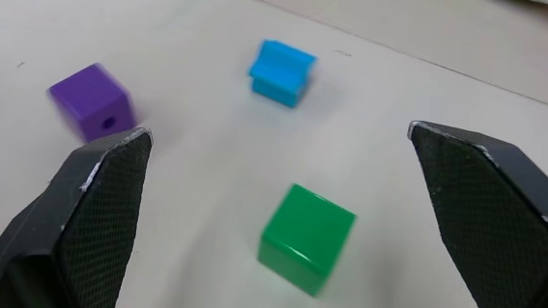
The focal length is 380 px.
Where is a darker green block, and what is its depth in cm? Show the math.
Pixel: (307, 237)
Endpoints: (283, 277), (325, 198)
Apparent size = sqrt((325 - 283)^2 + (277 - 198)^2) = 89 px
Physical size ≈ 3.6 cm
Depth = focal length * physical size / apparent size = 380 * 3.6 / 89 = 15.4 cm
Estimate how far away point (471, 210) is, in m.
0.075
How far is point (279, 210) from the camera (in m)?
0.148
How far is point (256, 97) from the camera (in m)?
0.227
